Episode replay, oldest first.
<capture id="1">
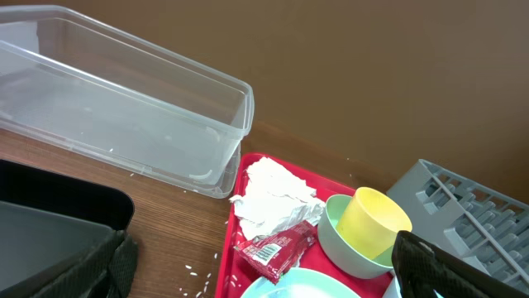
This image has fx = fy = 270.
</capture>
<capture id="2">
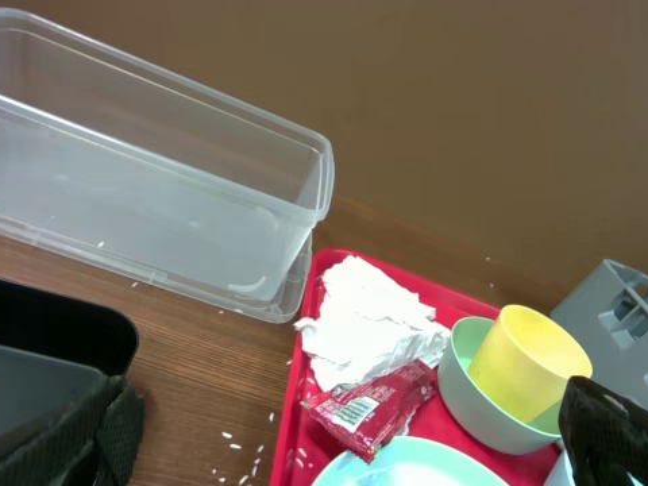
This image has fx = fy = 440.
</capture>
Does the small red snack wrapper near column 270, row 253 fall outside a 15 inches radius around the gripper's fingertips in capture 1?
no
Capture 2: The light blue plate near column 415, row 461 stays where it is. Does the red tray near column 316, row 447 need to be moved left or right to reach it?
right
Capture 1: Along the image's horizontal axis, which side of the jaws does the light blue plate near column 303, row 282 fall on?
right
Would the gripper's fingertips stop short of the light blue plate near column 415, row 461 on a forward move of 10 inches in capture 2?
no
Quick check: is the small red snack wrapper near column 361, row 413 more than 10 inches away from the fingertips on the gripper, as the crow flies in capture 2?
no
